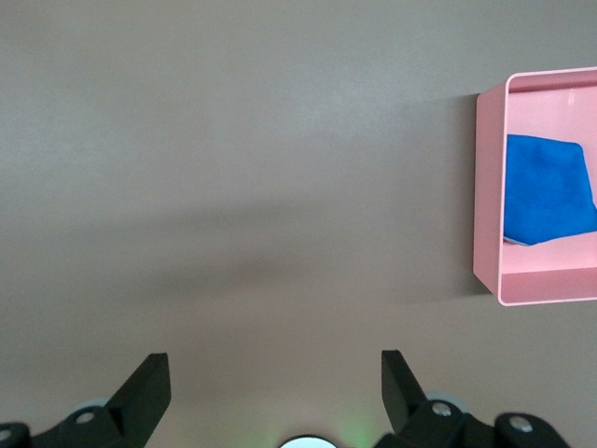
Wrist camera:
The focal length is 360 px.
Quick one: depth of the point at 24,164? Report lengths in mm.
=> approx. 595 mm
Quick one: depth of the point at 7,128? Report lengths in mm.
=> approx. 583 mm
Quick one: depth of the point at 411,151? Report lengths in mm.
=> approx. 580 mm
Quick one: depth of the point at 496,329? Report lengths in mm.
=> approx. 642 mm
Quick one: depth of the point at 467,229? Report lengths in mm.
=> approx. 606 mm
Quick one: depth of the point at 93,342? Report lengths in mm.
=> approx. 662 mm
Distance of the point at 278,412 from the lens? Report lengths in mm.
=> approx. 686 mm
